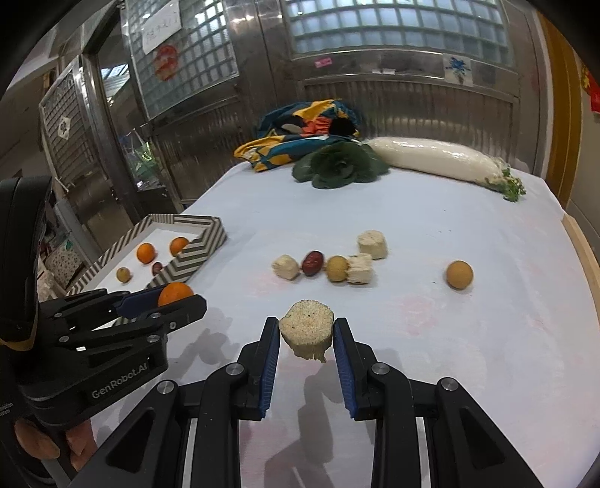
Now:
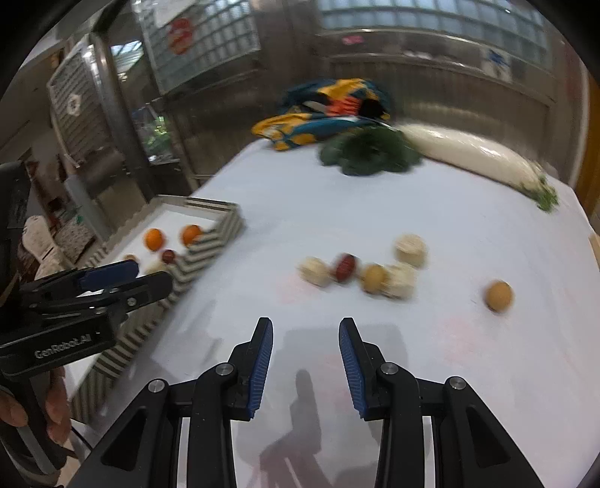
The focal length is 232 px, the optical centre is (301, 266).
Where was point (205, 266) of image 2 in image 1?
[191, 272]
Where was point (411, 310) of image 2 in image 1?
[373, 293]
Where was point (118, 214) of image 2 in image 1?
[107, 239]
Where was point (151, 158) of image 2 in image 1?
[138, 184]
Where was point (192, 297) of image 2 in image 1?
hidden
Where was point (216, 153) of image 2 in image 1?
[200, 178]
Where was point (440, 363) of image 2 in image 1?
[403, 336]
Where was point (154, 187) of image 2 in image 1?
[142, 212]
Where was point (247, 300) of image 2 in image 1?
[227, 296]
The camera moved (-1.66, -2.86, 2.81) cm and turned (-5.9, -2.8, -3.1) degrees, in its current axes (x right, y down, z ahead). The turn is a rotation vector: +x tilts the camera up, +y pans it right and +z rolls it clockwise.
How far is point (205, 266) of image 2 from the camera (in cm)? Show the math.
In image 1: (191, 272)
Lens distortion: too large to triangulate
Depth: about 24.8 cm
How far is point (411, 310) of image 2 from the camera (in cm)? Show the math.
In image 1: (373, 293)
Lens distortion: too large to triangulate
Depth: about 17.5 cm
